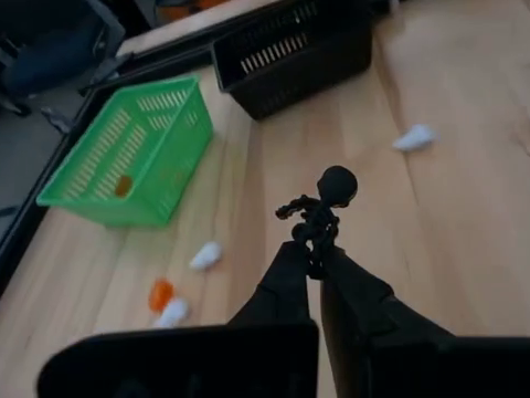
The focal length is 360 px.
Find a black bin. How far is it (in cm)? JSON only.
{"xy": [261, 54], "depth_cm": 40.6}
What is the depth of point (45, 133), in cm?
250.2
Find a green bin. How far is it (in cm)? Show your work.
Pixel: (122, 177)
Endpoints: (97, 221), (170, 79)
Size in the image = √((170 - 97)² + (221 - 79)²) = 160 px
Physical size ≈ 15.3 cm
Distance from the camera = focal length · physical size / size in the image = 360 · 15.3 / 160 = 34.4 cm
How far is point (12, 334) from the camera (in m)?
0.305
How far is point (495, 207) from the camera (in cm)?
22.7
